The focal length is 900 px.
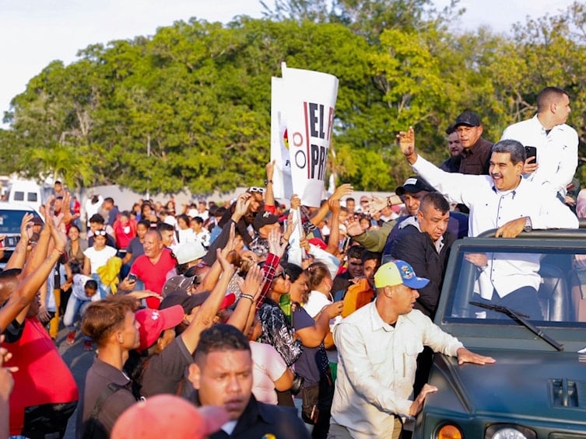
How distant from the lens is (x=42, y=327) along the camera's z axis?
213 inches

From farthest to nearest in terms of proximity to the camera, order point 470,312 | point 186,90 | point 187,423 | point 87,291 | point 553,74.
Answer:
point 186,90 > point 553,74 > point 87,291 > point 470,312 > point 187,423

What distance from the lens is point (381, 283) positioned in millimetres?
5115

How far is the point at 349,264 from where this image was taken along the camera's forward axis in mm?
9607

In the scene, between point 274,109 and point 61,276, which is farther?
point 61,276

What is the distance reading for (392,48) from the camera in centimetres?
4892

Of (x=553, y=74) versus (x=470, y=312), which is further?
(x=553, y=74)

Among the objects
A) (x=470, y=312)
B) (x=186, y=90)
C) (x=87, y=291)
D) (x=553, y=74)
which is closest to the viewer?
(x=470, y=312)

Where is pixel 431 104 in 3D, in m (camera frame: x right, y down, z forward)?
(7.47, -6.21, 48.31)

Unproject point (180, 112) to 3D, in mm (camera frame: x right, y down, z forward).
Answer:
(-5814, -5577, 46913)

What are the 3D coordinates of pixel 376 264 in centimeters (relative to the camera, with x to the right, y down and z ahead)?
(72, 39, 782)

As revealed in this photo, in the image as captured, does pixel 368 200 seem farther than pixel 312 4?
No

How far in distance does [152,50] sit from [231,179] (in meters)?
9.41

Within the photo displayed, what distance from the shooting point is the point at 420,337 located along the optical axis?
5.10 m

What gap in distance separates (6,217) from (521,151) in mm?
12568

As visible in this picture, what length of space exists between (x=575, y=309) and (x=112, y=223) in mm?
18882

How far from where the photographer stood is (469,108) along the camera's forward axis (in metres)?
42.9

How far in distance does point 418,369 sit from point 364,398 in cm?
67

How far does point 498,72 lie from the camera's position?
3569 cm

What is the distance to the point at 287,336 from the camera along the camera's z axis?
20.4ft

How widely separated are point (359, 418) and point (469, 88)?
43.0m

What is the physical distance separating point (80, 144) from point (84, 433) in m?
48.6

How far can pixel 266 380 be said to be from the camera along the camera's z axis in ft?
17.9
